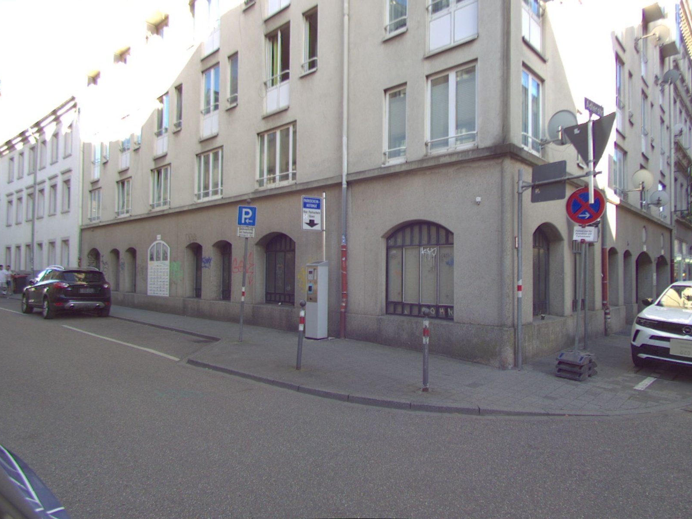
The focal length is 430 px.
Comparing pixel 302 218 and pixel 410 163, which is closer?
pixel 410 163

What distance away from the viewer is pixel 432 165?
800 centimetres

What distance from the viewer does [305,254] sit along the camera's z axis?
10535 millimetres

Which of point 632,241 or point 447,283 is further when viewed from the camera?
point 632,241

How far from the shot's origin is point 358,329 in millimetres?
9263

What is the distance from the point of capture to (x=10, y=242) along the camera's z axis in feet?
98.7

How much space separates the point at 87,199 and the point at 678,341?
23463 mm

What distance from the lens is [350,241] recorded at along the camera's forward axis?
949 centimetres

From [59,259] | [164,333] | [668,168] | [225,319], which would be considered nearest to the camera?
[164,333]

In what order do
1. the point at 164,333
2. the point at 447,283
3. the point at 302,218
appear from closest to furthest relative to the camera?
the point at 447,283 → the point at 302,218 → the point at 164,333

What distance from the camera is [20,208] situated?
29.6 m

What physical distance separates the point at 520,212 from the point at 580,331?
389 cm

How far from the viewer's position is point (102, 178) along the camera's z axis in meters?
20.1

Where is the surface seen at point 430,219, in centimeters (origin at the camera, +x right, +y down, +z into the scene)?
(161, -74, 813)

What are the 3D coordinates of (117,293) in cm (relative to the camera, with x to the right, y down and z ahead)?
(-966, 141, 1866)

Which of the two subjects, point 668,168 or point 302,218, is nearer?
point 302,218

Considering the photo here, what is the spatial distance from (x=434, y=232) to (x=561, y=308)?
3.30 m

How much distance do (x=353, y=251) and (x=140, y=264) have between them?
11.1 metres

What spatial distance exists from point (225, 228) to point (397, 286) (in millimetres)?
6305

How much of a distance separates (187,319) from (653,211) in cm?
1696

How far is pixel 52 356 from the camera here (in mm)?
7997

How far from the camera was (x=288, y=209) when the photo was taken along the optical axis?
1101 cm

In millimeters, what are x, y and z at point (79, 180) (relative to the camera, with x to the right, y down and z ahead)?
(-13156, -3798, 21881)
